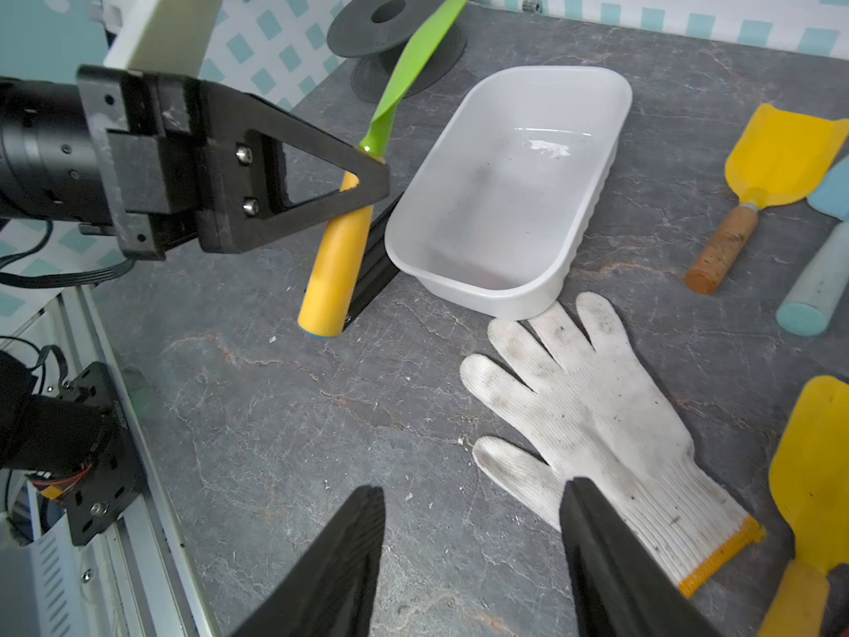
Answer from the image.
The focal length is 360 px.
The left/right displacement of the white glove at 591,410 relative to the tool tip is 87 mm right.
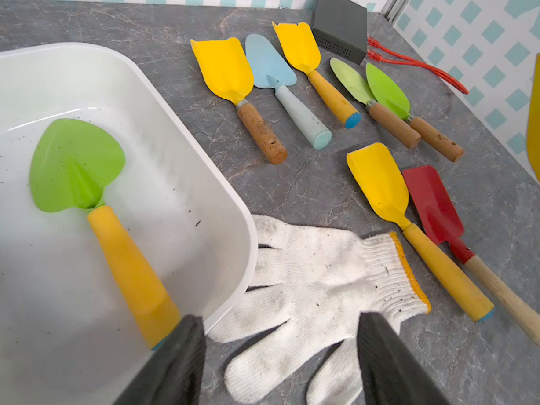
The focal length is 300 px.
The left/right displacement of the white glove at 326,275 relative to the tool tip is 46 mm right.
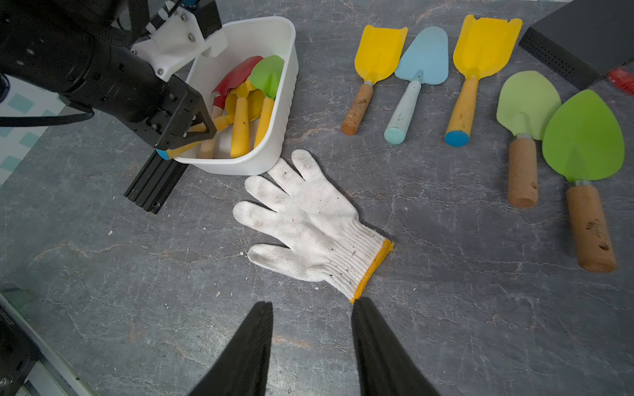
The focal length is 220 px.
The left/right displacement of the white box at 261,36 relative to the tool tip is 91 mm left.
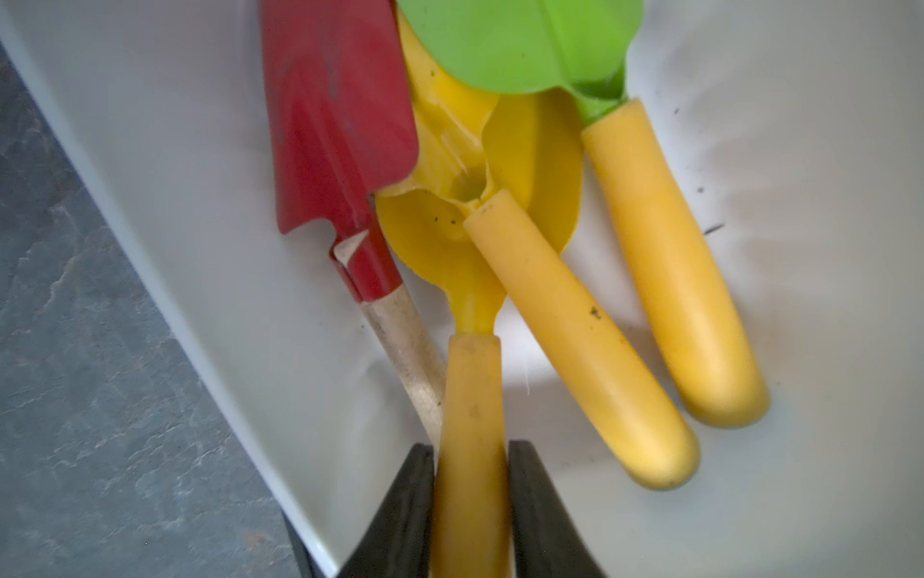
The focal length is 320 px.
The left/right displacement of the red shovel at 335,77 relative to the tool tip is 39 mm left.
